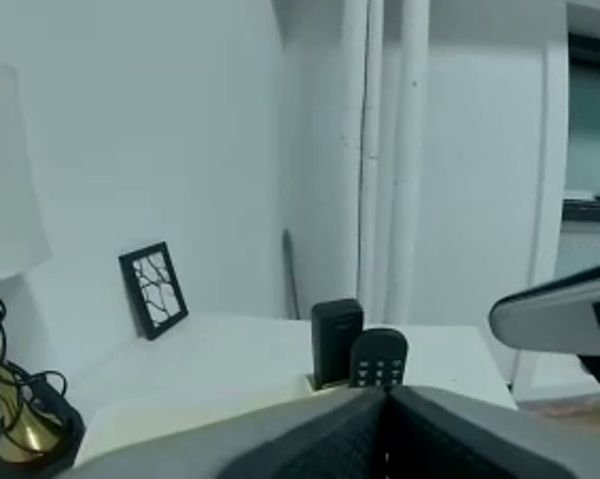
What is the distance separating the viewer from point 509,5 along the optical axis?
88.3cm

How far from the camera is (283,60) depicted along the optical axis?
1169mm

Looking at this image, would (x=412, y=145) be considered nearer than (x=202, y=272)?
No

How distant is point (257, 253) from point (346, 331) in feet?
2.793

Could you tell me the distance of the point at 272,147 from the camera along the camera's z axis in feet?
3.814

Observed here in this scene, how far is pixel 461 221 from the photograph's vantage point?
111.6cm

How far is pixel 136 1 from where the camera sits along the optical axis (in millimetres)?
486

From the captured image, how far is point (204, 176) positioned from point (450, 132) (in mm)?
863

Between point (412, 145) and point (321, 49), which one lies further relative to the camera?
point (321, 49)

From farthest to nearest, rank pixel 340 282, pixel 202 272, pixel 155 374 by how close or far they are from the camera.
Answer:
pixel 340 282 > pixel 202 272 > pixel 155 374

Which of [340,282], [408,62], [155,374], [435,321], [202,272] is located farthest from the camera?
[435,321]

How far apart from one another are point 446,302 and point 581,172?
101.9 cm

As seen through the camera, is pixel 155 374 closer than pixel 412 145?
Yes

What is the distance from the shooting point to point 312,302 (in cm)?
134.6

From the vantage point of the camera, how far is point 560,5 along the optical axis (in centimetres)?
81.2

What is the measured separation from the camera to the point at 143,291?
563 millimetres

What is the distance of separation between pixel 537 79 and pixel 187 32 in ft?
3.896

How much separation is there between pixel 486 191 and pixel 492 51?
0.552 m

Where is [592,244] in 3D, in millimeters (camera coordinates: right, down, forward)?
(1490, 34, 1210)

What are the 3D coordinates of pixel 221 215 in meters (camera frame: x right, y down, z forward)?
(-0.208, -0.064, 0.866)

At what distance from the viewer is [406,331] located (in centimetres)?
54.2

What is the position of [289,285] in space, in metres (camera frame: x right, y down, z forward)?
(-0.047, 0.191, 1.361)

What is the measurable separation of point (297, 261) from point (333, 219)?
1.086 ft
